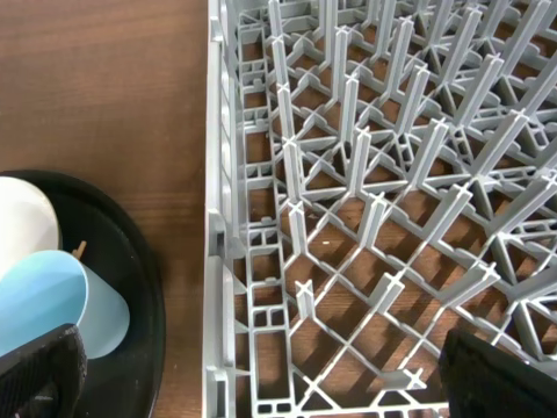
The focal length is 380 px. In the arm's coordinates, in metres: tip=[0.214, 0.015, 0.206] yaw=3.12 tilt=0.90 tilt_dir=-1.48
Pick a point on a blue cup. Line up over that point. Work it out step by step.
Blue cup: pixel (50, 294)
Where the gripper would land: (298, 379)
Gap right in the image ≈ -0.190 m
Gap up in the image ≈ 0.057 m
Image right, in the arm's axes = (cos(yaw), sin(yaw)) = (cos(3.12), sin(3.12)) = (-1.000, 0.022)
Image up, in the arm's axes = (-sin(yaw), cos(yaw)) = (-0.022, -1.000)
Move = gap right · image right + gap up · image up = -0.190 · (-1.000, 0.022) + 0.057 · (-0.022, -1.000) = (0.189, -0.061) m
New position = tip + move = (0.214, 0.015) + (0.189, -0.061) = (0.403, -0.046) m
Distance to move = √(0.189² + (-0.061)²) = 0.199 m
Lined up already (within 0.02 m)? 0.199 ≥ 0.02, so no
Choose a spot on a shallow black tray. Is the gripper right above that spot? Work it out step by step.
Shallow black tray: pixel (122, 381)
Where the gripper would land: (298, 379)
Gap right in the image ≈ -0.144 m
Gap up in the image ≈ -0.003 m
Image right, in the arm's axes = (cos(yaw), sin(yaw)) = (cos(3.12), sin(3.12)) = (-1.000, 0.022)
Image up, in the arm's axes = (-sin(yaw), cos(yaw)) = (-0.022, -1.000)
Move = gap right · image right + gap up · image up = -0.144 · (-1.000, 0.022) + (-0.003) · (-0.022, -1.000) = (0.144, 0.000) m
New position = tip + move = (0.214, 0.015) + (0.144, 0.000) = (0.358, 0.015) m
Distance to move = √(0.144² + 0.000²) = 0.144 m
Lined up (within 0.02 m)? 0.144 ≥ 0.02, so no
